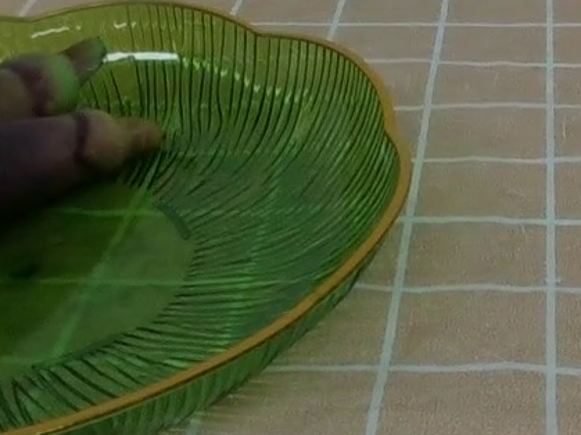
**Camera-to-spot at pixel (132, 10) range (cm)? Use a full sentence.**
The estimated depth of the spot at pixel (132, 10) from the camera is 47.1 centimetres.

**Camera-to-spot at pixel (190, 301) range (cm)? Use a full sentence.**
The estimated depth of the spot at pixel (190, 301) from the camera is 38.9 centimetres.

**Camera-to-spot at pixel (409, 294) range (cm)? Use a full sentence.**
The estimated depth of the spot at pixel (409, 294) from the camera is 38.2 centimetres.

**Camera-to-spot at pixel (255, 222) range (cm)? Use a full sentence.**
The estimated depth of the spot at pixel (255, 222) from the camera is 42.0 centimetres.

